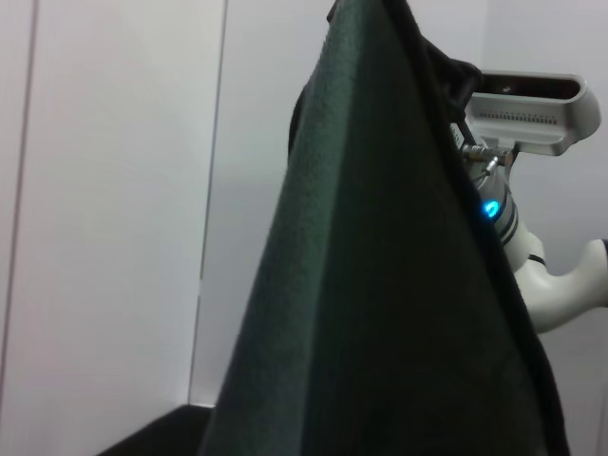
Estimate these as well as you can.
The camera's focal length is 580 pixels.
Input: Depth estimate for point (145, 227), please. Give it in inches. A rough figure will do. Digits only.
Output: 28
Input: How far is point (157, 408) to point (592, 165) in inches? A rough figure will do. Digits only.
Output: 31
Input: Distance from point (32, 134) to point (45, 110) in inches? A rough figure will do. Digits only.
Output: 1
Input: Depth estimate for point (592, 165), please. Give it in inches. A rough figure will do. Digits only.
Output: 38
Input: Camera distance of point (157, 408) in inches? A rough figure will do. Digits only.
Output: 31
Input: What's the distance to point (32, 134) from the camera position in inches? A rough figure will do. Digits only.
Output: 21
